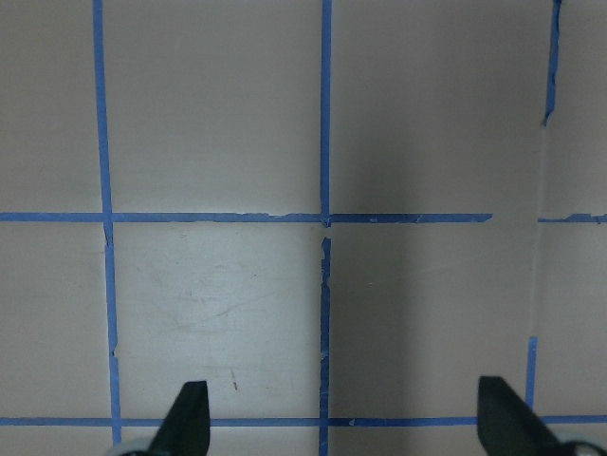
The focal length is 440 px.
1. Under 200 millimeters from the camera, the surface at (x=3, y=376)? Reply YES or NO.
NO
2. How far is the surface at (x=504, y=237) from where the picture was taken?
495 millimeters
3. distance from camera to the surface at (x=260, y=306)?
501 millimeters
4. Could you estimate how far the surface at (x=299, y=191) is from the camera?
486 millimeters
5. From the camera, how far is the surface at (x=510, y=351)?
511 millimeters
